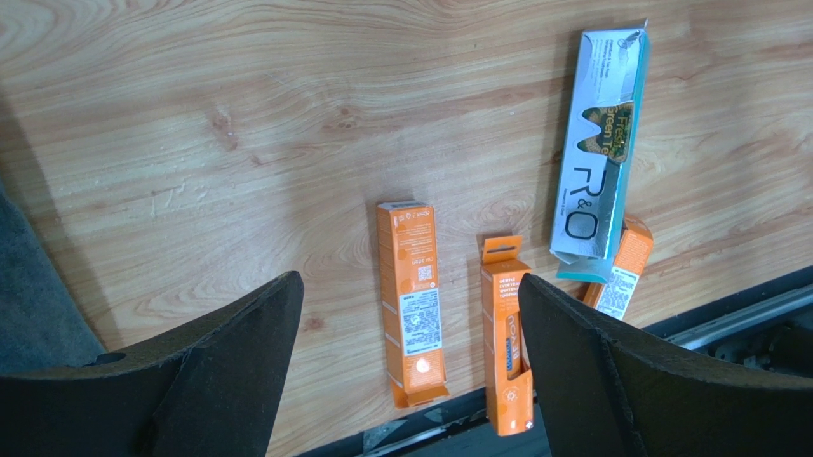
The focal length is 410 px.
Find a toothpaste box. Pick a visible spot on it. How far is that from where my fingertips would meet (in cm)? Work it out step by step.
Where the fingertips would meet: at (410, 285), depth ≈ 14.9 cm
Toothpaste box: at (613, 49), depth ≈ 32.9 cm
Ahead = object depth − fingertip depth = 32.9 − 14.9 = 18.0 cm
Right of the fingertips ≈ 16.3 cm
Down from the fingertips ≈ -16.6 cm
Straight-line distance = √(ahead² + right² + down²) = √(18.0² + 16.3² + (-16.6)²) = 29.4 cm
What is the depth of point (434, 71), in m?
0.337
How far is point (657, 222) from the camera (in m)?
0.422
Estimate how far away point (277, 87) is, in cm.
30.9
